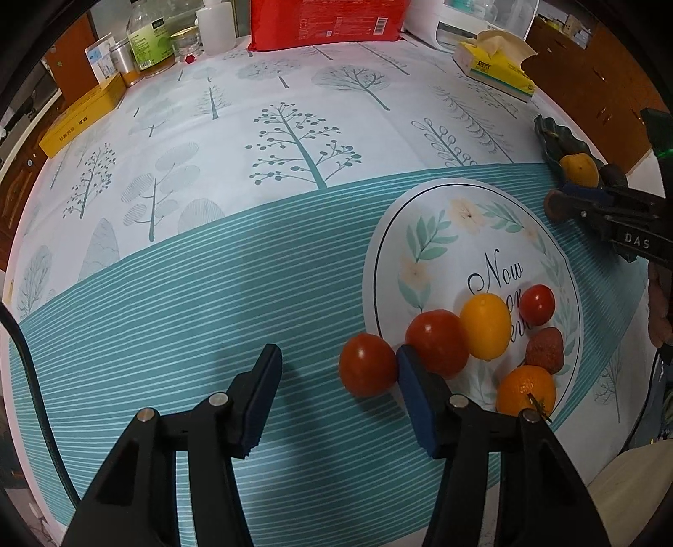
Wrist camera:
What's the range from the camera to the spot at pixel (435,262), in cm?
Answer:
15 cm
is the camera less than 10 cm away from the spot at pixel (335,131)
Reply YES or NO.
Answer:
NO
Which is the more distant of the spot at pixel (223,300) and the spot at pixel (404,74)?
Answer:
the spot at pixel (404,74)
